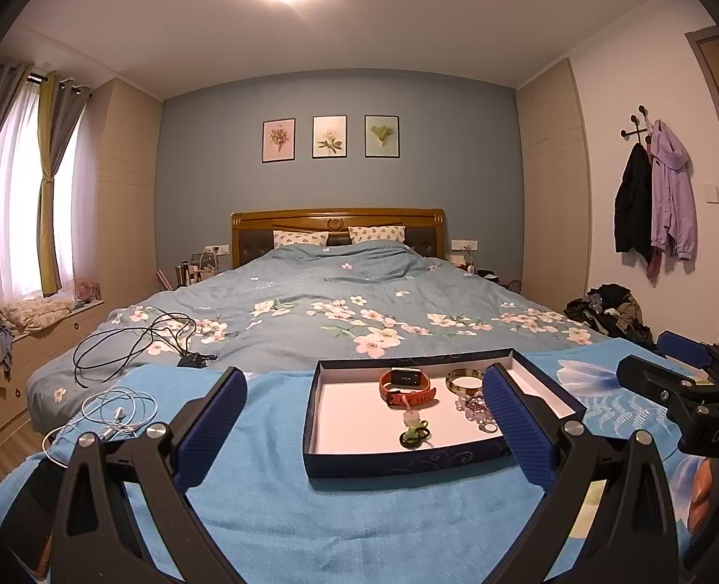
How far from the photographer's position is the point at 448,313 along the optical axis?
1.035 metres

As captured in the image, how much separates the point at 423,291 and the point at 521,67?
2.317m

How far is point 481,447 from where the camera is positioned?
221mm

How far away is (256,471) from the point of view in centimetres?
21.9

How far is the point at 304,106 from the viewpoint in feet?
7.148

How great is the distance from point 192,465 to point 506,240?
2.859 metres

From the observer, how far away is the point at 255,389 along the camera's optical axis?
1.159ft

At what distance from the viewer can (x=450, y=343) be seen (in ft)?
2.228

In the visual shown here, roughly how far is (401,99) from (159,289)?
2966mm

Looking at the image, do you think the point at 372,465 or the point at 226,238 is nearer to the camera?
the point at 372,465

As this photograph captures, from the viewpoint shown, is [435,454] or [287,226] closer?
[435,454]

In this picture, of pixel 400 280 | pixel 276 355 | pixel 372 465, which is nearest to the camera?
pixel 372 465

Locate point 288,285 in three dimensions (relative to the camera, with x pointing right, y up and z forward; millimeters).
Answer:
(-288, 25, 1156)

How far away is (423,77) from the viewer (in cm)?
213.2

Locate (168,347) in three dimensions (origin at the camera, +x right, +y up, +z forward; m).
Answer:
(-0.534, -0.159, 0.677)

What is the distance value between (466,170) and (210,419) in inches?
106.75

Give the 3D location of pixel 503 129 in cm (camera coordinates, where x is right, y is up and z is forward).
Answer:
(139.2, 156.3, 224.1)

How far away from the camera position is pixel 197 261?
2358mm

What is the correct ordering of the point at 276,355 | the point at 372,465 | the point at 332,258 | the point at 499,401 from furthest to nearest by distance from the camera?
1. the point at 332,258
2. the point at 276,355
3. the point at 372,465
4. the point at 499,401

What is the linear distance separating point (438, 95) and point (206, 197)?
2351 millimetres

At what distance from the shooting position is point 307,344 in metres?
0.631

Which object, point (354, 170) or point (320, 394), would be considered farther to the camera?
point (354, 170)

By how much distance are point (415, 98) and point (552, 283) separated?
6.667 ft
